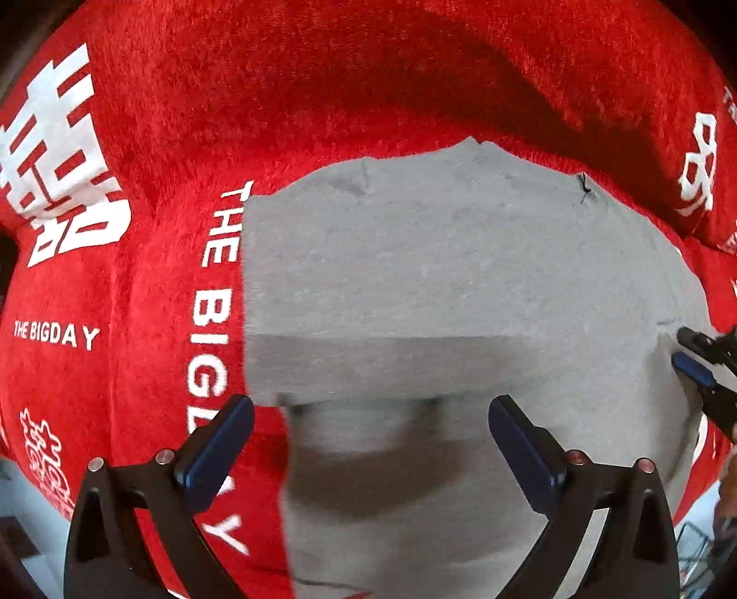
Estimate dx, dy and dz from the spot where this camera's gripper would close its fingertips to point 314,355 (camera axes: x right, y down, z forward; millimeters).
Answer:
(-30, -12, 22)

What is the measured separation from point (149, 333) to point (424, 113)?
29.9cm

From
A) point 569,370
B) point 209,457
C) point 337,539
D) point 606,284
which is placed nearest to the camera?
point 209,457

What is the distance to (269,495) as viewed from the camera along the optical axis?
144mm

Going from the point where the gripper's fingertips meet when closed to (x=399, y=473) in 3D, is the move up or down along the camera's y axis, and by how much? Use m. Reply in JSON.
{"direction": "down", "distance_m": 0.054}

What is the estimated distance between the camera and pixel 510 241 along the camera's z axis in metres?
0.19

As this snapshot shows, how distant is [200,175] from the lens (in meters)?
0.23

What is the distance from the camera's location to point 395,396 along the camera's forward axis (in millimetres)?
145

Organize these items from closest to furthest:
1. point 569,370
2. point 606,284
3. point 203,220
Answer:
point 569,370 < point 606,284 < point 203,220

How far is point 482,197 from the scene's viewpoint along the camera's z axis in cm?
19.8

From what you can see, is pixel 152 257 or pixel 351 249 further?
pixel 152 257

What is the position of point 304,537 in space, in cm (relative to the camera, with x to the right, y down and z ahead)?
(-4.0, 13.4, 12.8)

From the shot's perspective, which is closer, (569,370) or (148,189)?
(569,370)

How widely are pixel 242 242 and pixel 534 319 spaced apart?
0.21 meters

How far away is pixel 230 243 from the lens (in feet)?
0.67

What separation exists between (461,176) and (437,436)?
0.19 meters

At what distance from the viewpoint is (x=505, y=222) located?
0.19m

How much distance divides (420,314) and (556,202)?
0.578ft

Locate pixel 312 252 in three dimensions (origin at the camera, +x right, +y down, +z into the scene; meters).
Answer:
(-0.038, -0.040, 0.179)

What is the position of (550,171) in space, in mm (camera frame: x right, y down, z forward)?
(180, -143, 217)

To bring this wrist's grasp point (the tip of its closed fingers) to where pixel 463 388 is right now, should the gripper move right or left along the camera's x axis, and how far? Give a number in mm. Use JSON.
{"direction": "right", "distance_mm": 52}

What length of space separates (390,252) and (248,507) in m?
0.19

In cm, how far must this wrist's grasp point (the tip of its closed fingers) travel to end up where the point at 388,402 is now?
2.6

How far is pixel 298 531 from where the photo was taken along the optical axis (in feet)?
0.42

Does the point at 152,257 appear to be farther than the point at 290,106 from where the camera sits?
Yes

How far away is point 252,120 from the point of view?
0.629 feet

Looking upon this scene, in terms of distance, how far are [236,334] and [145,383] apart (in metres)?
0.10
